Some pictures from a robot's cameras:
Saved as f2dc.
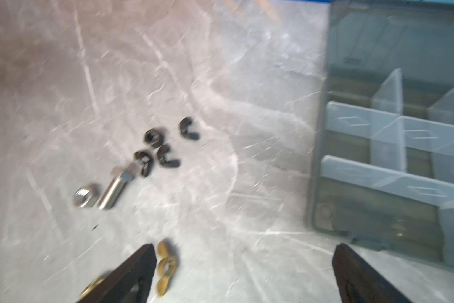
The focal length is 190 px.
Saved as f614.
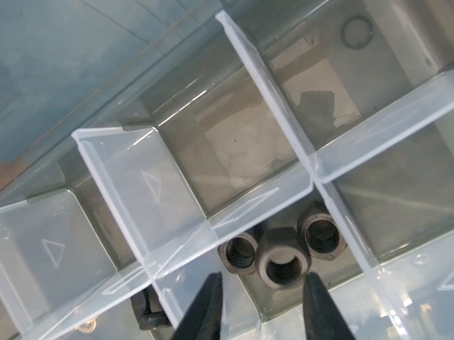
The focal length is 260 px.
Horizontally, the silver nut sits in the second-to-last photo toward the left.
